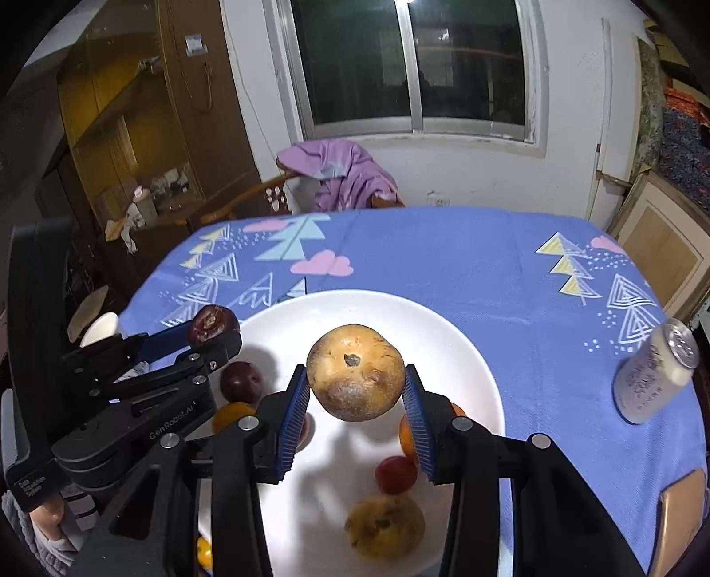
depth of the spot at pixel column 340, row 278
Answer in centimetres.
34

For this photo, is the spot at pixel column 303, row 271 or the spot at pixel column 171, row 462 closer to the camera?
spot at pixel column 171, row 462

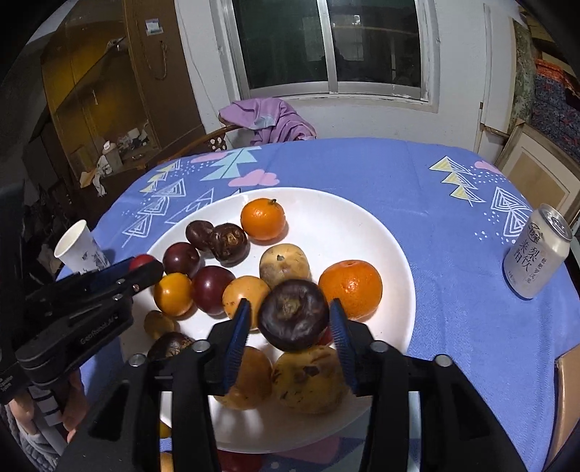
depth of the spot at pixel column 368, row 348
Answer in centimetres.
8

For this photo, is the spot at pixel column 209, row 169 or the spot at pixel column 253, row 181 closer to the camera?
spot at pixel column 253, row 181

